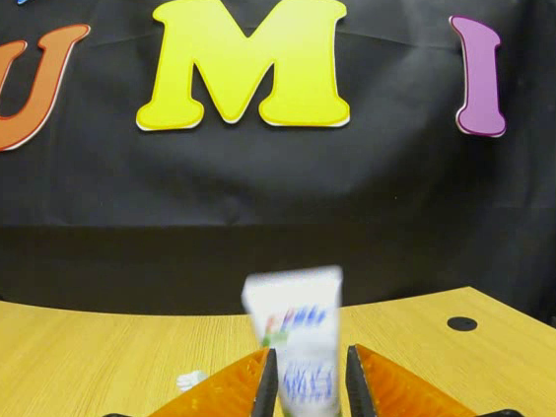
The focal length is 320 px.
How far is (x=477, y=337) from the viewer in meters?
0.356

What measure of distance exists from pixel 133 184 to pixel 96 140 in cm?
11.2

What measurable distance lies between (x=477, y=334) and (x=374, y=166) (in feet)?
1.162

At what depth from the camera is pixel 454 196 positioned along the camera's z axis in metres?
0.530

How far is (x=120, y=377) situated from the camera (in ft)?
0.967

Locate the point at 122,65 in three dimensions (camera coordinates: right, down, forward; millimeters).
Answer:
(-274, -279, 444)

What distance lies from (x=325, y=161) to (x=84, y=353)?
50.0 cm

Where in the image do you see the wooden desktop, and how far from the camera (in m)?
(82, 364), 0.305 m

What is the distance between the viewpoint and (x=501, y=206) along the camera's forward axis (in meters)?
0.540

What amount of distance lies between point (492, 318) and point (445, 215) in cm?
23.6

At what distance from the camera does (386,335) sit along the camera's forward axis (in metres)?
0.390

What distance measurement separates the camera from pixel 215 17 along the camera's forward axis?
0.453 metres

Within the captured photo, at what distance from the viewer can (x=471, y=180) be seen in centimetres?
53.1

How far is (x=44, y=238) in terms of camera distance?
1.407 ft

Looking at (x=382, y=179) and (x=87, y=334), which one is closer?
(x=87, y=334)

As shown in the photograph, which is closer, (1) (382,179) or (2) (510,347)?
(2) (510,347)

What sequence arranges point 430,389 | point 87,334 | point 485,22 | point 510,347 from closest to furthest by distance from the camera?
point 430,389 < point 510,347 < point 87,334 < point 485,22

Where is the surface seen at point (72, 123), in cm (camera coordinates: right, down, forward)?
(-35.1, -16.4, 43.3)
